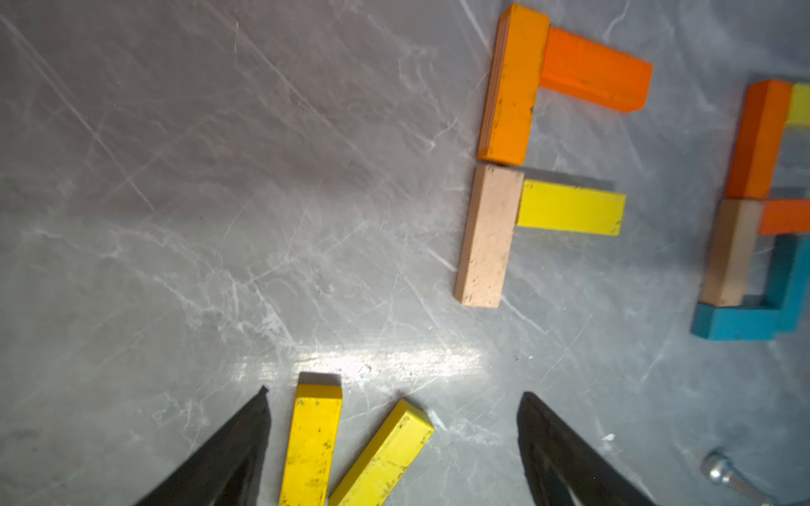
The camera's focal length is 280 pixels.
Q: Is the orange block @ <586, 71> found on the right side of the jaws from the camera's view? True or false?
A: true
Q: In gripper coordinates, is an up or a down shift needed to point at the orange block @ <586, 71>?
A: up
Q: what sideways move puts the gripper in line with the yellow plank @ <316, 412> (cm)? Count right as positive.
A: -5.1
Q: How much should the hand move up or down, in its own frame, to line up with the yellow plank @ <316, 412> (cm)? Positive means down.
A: +8.1
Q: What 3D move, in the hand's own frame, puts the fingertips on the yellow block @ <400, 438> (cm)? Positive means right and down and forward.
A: [+0.3, +11.2, +5.9]
